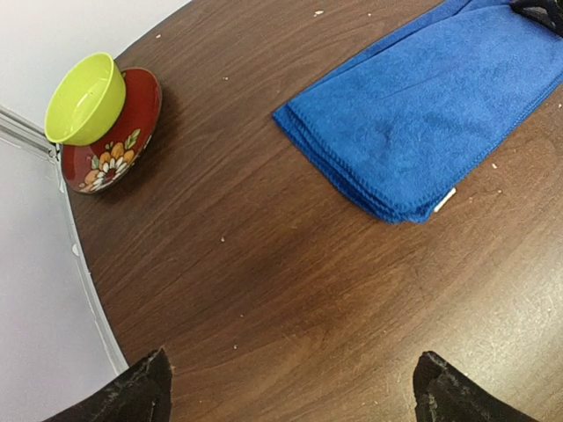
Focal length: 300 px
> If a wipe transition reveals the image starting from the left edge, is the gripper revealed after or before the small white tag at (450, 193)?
before
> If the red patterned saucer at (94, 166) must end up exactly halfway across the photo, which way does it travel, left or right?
right
